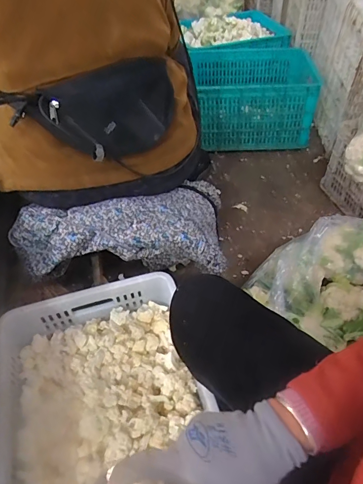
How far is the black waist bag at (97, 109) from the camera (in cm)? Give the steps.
Opposite edges: (24, 116), (167, 74)
Actual size ≈ 25.7 cm
Apparent size = √((167 - 24)² + (116 - 74)²) = 149 px
Focal length ≈ 370 px
Depth = focal length · actual size / apparent size = 370 · 25.7 / 149 = 63.8 cm
